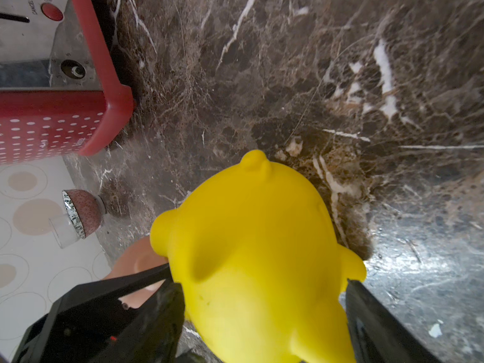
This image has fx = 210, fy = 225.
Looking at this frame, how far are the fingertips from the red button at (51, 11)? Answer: Approximately 33.2 cm
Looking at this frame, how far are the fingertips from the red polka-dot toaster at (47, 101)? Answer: Approximately 27.8 cm
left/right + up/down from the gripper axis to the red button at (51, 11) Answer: Left 22.6 cm, then up 13.0 cm
